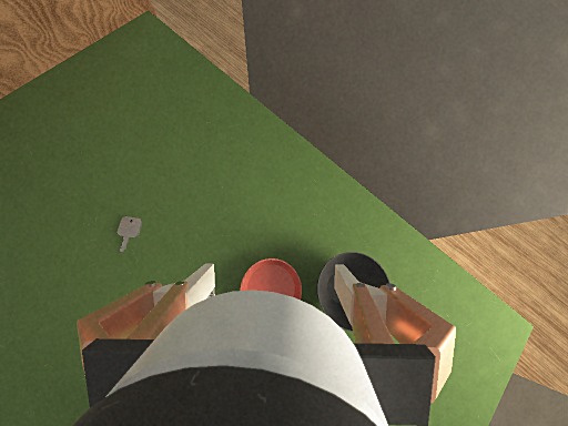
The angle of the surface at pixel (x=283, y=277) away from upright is 89°.
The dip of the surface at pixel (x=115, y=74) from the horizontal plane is 0°.
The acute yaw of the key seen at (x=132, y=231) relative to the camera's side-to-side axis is 81°.
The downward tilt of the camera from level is 75°.
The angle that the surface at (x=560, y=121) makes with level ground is 90°.
